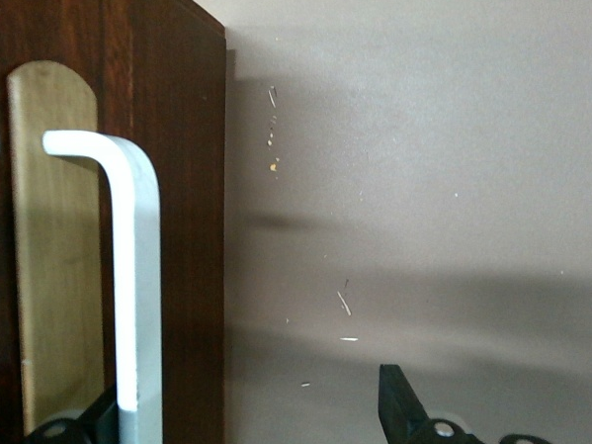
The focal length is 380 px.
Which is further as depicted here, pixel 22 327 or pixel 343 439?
pixel 343 439

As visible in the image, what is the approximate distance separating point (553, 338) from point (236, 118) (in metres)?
0.233

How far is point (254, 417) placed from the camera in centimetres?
27.8

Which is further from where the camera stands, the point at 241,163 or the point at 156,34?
the point at 241,163

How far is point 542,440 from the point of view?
0.095 m

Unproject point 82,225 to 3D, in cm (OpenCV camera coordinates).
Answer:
(-7.4, 0.1, 13.2)

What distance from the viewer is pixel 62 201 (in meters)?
0.125

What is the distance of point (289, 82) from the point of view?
0.814 ft

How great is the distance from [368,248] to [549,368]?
11.9 cm

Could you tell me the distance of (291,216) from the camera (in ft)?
0.838

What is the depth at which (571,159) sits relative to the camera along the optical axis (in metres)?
0.200

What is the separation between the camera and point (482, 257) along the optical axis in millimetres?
218

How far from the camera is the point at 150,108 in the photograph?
7.03 inches

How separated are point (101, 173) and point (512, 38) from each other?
213mm

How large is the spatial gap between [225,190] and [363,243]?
103 mm

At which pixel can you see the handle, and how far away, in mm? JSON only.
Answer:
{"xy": [135, 284], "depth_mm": 112}

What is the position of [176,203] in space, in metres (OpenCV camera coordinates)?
(-0.065, -0.010, 0.207)

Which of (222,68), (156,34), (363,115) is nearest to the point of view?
(156,34)
